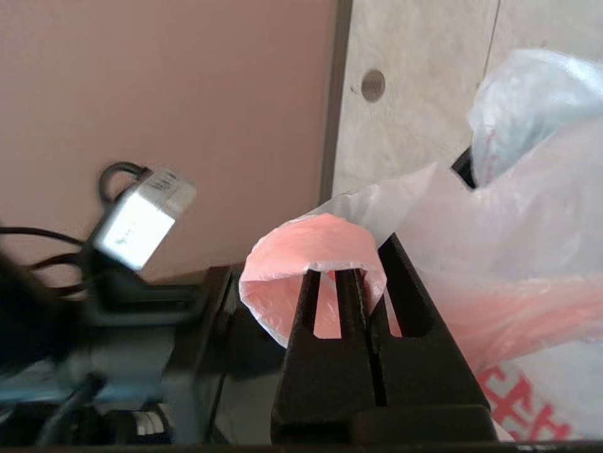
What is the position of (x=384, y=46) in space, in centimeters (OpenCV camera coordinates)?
(15.1, -32.6, 72.8)

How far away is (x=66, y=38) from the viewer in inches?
21.69

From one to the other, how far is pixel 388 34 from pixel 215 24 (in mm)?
300

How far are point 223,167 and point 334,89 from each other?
11.07 inches

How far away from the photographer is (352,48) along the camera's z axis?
0.794 m

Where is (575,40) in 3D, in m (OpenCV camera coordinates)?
(0.339, -0.230, 0.483)

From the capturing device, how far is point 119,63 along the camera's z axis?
59.8 cm

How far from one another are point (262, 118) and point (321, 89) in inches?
5.70

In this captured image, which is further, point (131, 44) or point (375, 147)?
point (375, 147)

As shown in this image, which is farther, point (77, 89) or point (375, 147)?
point (375, 147)

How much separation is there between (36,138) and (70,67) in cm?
10.8

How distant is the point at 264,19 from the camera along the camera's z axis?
698 mm

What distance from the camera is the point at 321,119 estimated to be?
2.775ft

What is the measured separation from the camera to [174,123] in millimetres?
676

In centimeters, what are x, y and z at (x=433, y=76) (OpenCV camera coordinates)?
(21.8, -24.8, 66.0)

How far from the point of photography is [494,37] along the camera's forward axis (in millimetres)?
566

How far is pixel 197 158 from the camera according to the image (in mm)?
720

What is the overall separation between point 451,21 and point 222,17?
0.363 meters

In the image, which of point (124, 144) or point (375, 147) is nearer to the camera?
point (124, 144)

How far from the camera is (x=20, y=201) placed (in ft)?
1.934

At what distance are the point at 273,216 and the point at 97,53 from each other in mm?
427
